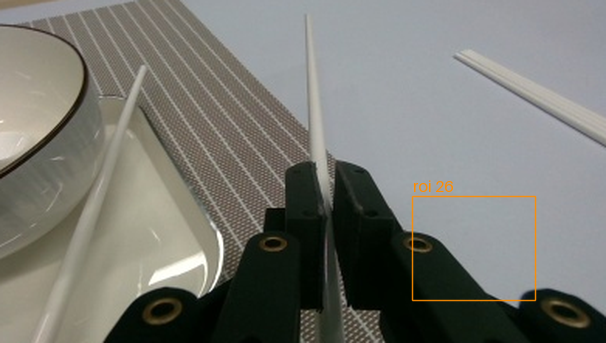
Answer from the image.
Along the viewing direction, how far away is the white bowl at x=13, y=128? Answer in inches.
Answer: 6.4 inches
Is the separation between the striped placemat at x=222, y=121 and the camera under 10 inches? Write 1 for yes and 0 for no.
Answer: 1
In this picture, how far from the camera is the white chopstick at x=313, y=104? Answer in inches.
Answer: 7.2 inches
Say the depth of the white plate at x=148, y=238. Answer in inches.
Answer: 6.3 inches
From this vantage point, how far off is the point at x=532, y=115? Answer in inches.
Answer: 9.8 inches
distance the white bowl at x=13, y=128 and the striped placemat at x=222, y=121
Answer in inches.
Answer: 4.3 inches
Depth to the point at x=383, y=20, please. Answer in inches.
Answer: 12.9 inches
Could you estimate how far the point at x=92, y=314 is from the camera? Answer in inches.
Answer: 5.3 inches
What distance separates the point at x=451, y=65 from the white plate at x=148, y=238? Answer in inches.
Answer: 10.4 inches
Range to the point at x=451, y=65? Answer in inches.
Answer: 11.2 inches
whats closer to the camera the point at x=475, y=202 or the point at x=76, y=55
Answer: the point at x=76, y=55
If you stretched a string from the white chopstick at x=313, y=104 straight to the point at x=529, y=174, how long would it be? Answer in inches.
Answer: 5.6 inches
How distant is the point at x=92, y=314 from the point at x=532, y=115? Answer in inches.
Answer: 11.7 inches
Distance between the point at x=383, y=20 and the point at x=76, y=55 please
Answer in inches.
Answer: 10.8 inches
